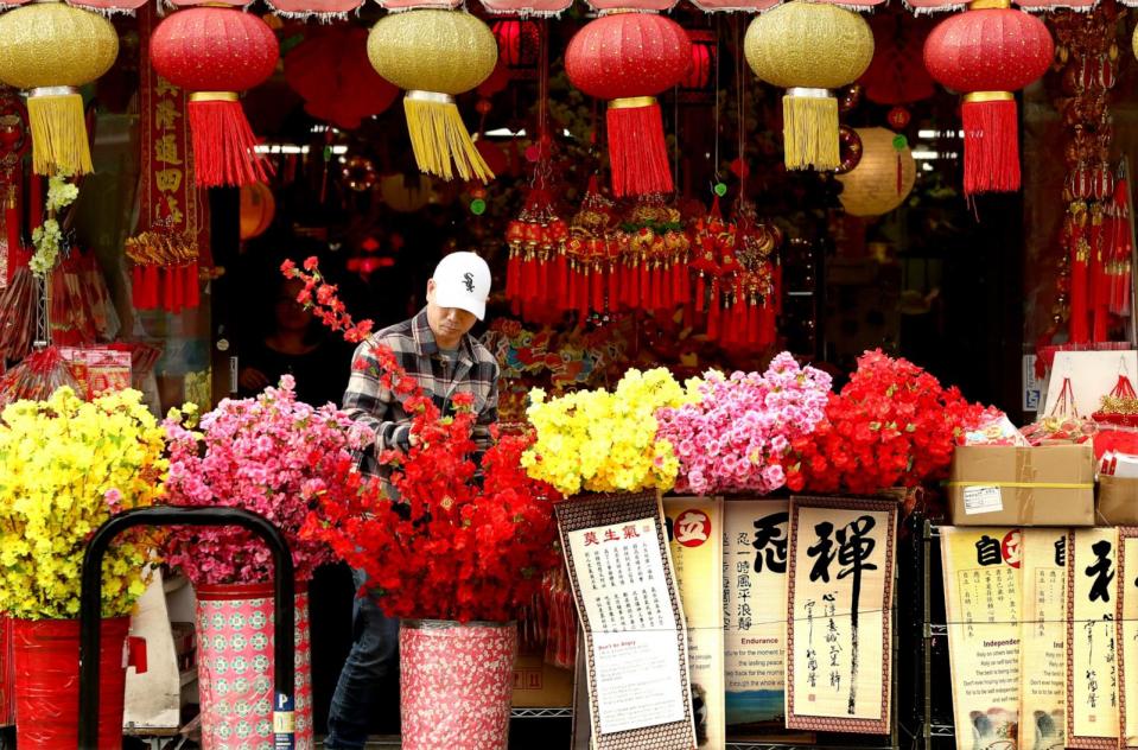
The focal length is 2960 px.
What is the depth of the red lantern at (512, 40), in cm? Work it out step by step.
Edges: (515, 18), (516, 68)
Real span ≈ 25.3 cm
Apparent span = √((516 - 515)² + (68 - 18)²) = 50 px
Depth = focal length · real span / apparent span = 2960 · 25.3 / 50 = 1497.8 cm
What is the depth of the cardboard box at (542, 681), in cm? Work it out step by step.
Edges: (512, 681), (572, 681)
Real span ≈ 22.7 cm
Apparent span = 572 - 512 = 60 px
Depth = focal length · real span / apparent span = 2960 · 22.7 / 60 = 1119.9 cm
